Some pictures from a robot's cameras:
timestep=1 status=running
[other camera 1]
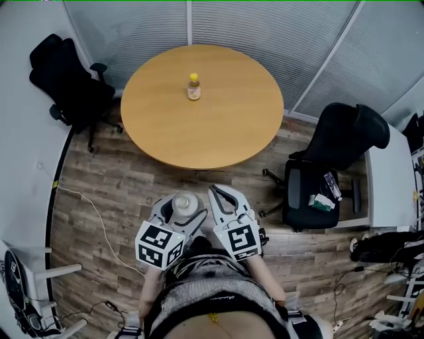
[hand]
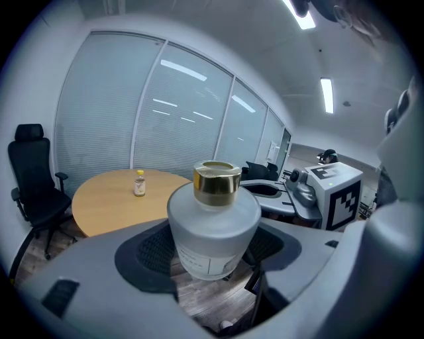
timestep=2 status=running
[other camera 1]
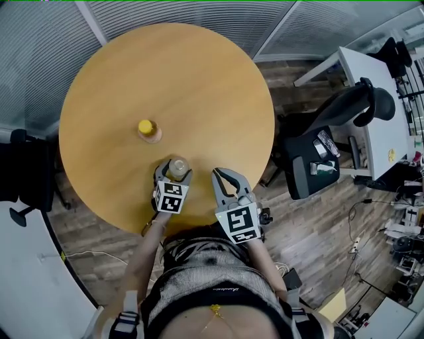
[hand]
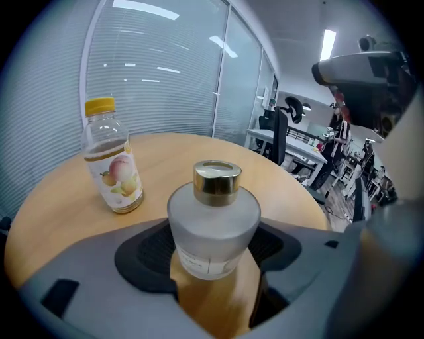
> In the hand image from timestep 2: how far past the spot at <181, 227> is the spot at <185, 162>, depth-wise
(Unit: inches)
10.0
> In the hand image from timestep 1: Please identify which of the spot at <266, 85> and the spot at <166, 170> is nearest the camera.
spot at <166, 170>
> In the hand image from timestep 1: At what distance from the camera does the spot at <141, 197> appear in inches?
22.1
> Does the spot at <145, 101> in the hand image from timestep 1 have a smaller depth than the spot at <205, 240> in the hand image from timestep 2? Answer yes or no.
No
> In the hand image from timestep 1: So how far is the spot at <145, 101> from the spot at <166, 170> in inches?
33.2
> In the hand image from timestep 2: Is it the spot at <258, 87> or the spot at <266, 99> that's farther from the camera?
spot at <266, 99>
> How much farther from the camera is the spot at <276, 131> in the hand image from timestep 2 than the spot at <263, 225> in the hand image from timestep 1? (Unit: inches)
17.3
